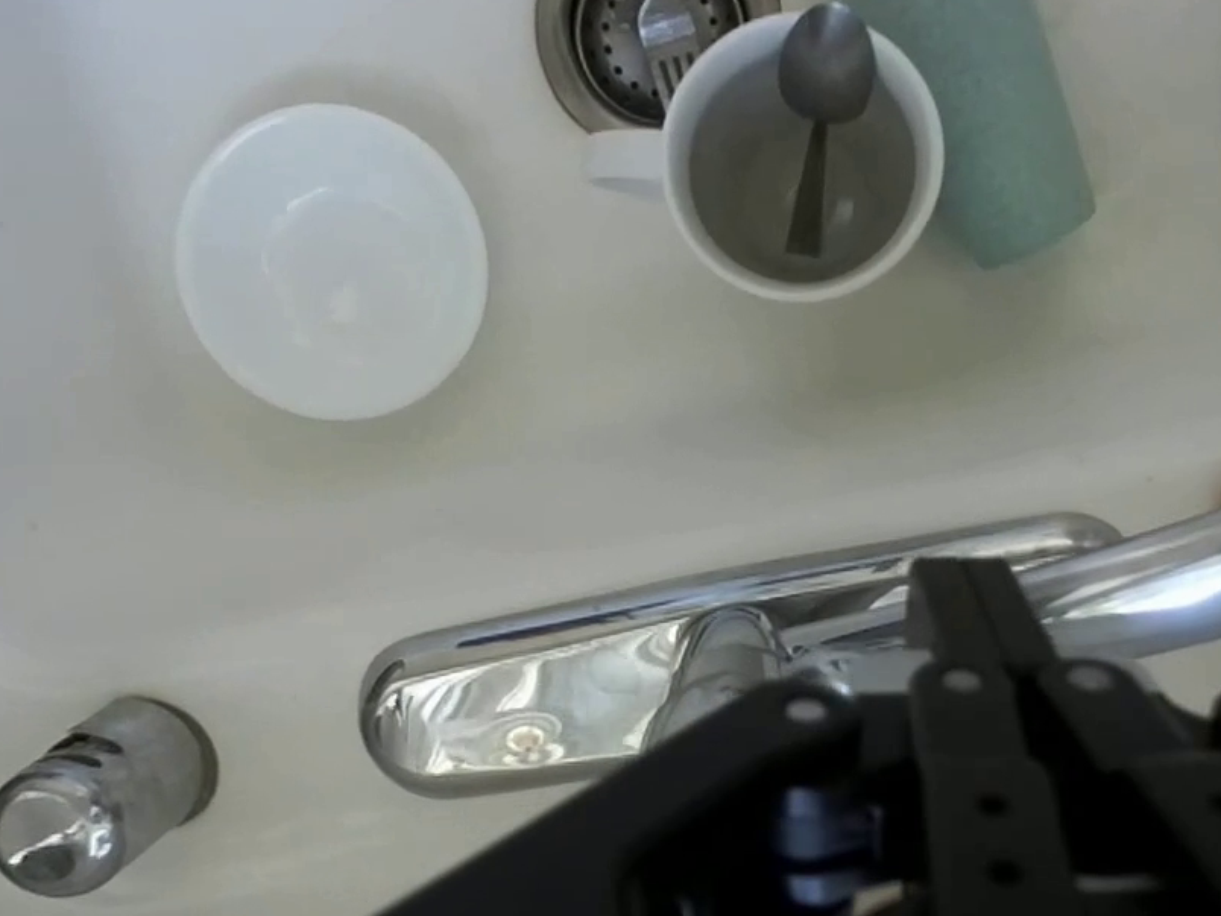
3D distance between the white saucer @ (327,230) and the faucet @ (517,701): 26.9 centimetres
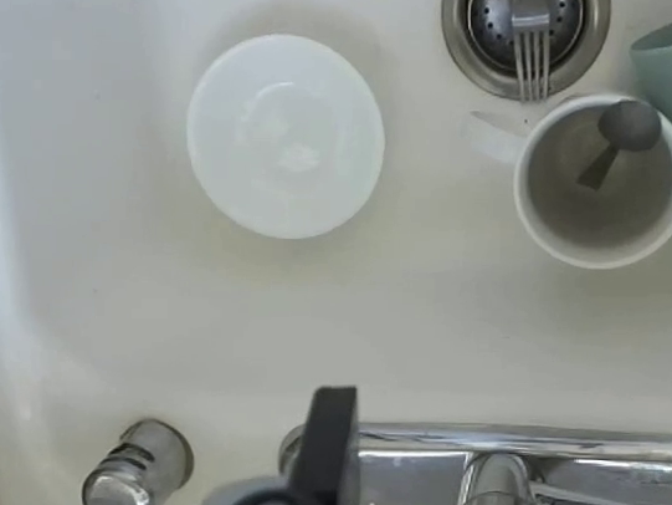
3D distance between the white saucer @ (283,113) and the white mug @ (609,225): 23.8 centimetres
